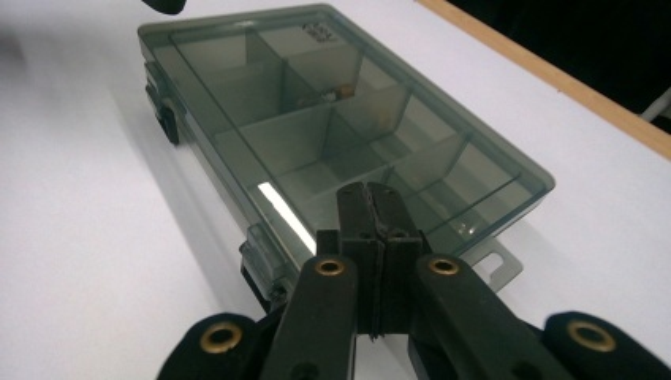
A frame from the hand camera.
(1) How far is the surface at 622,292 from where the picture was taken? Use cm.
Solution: 18.8 centimetres
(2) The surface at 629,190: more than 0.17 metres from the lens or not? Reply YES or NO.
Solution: YES
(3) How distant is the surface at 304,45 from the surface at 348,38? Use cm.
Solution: 3.2 centimetres
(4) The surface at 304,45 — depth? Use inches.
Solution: 9.6 inches
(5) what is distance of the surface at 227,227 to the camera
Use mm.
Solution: 172 millimetres
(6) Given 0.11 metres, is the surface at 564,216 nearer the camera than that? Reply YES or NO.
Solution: NO
